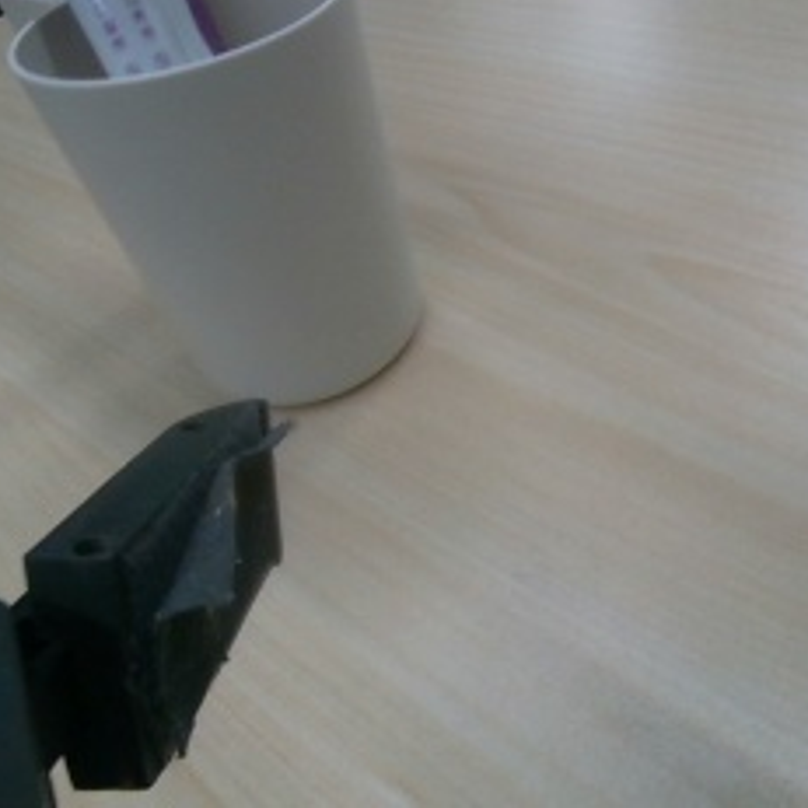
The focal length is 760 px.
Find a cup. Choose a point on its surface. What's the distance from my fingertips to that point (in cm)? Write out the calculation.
Where the fingertips would meet: at (555, 432), depth ≈ 11.2 cm
Cup: at (225, 155), depth ≈ 15.6 cm
Forward = object depth - fingertip depth = 15.6 - 11.2 = 4.4 cm
Right of the fingertips ≈ -6.4 cm
Down from the fingertips ≈ -5.4 cm
Total distance = √(forward² + right² + down²) = √(4.4² + (-6.4)² + (-5.4)²) = 9.5 cm
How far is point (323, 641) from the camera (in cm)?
16.3
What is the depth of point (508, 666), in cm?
15.3
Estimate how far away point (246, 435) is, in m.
0.090
